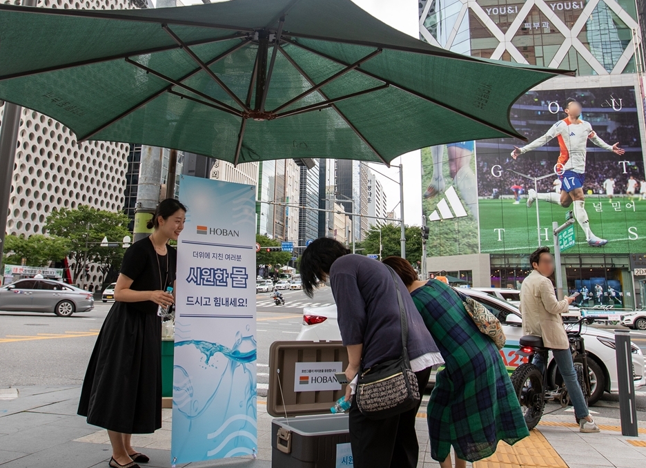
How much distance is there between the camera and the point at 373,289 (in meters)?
2.54

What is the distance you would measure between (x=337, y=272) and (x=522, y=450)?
2959 mm

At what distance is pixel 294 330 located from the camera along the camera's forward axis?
1625cm

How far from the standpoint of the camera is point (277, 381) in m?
3.22

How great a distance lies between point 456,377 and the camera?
3.02m

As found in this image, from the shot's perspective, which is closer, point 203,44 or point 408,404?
point 408,404

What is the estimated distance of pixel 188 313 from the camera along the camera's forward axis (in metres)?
3.45

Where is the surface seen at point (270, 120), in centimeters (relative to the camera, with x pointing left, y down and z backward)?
(46, -100, -435)

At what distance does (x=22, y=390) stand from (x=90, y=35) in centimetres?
529

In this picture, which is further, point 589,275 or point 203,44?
point 589,275

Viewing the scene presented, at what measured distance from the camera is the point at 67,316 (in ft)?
65.5

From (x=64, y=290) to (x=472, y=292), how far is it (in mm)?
17848

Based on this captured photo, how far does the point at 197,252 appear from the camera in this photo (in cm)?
356

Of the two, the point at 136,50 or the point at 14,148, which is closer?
the point at 136,50

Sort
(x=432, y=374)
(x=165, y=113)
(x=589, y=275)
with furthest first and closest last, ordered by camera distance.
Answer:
(x=589, y=275) > (x=432, y=374) > (x=165, y=113)

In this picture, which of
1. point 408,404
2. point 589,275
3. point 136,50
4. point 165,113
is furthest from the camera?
point 589,275

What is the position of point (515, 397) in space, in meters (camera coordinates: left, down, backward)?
(-1.26, 1.07, -3.12)

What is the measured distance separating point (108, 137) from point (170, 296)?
6.90ft

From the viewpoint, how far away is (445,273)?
48.0 meters

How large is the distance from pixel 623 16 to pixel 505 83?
56.4 metres

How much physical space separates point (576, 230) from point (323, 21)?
47502 millimetres

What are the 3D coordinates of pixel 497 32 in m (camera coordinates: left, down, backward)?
(-17.56, -20.12, -49.20)

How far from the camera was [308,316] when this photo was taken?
687 centimetres
